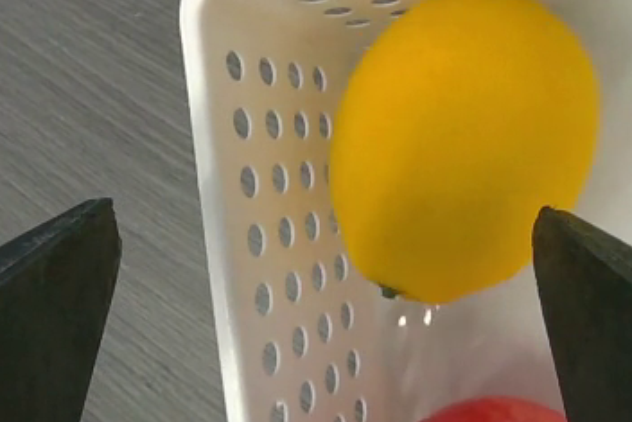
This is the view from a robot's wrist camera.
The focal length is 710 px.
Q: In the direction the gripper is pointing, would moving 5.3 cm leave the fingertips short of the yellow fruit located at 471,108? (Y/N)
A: N
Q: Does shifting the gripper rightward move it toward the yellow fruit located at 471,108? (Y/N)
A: Y
